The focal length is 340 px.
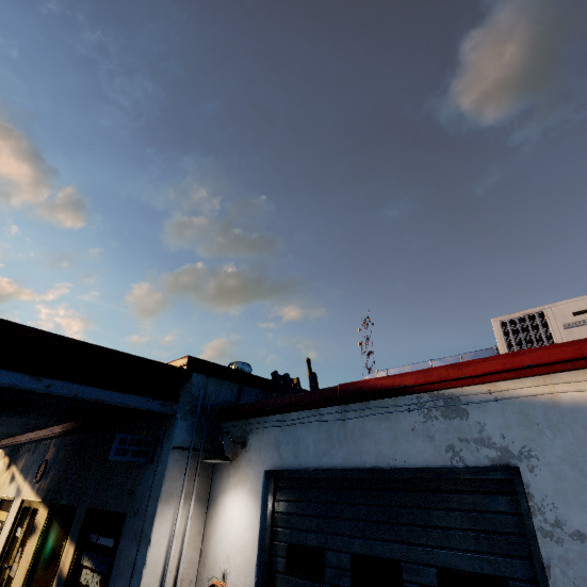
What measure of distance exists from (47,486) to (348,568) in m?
8.77

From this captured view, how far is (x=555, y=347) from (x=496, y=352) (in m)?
1.62

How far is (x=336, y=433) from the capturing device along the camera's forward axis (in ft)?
15.7

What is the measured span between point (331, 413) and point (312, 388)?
3.86 m

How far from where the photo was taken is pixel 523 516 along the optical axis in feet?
10.2

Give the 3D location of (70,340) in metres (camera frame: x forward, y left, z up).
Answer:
(5.29, 3.28, -0.70)

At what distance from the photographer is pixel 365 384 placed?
4.62m

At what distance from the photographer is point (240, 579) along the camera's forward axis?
5007 millimetres

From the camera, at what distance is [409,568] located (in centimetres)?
369

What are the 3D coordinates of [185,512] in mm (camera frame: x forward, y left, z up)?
(5793, 1719, -3580)

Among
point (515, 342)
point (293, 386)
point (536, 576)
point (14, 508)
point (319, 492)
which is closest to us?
point (536, 576)

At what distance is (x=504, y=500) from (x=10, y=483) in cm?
1463

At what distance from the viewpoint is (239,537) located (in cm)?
531

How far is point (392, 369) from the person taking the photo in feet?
19.3

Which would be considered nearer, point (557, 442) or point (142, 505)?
point (557, 442)

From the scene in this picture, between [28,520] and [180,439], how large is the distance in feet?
22.5

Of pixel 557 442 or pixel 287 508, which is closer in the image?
pixel 557 442

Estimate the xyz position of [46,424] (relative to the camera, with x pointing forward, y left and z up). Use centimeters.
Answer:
(1000, 678, -364)

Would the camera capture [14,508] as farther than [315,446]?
Yes

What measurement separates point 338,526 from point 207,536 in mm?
2589

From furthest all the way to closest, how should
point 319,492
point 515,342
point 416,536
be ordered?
point 319,492
point 515,342
point 416,536

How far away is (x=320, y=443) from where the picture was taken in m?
4.90

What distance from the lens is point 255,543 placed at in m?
5.05
